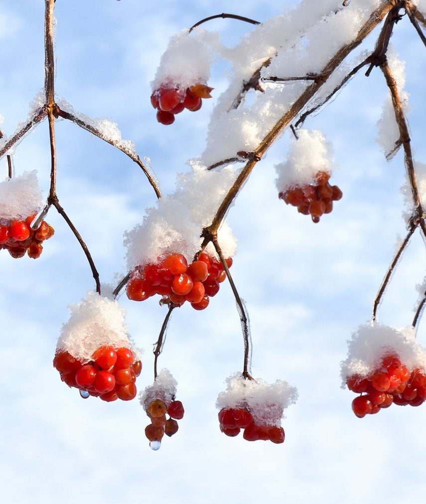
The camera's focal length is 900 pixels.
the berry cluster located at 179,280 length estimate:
3.8 cm
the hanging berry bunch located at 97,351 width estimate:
3.2 cm
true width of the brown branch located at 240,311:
0.3 cm
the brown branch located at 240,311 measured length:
6.1 cm
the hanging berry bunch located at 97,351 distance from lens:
35.9 cm
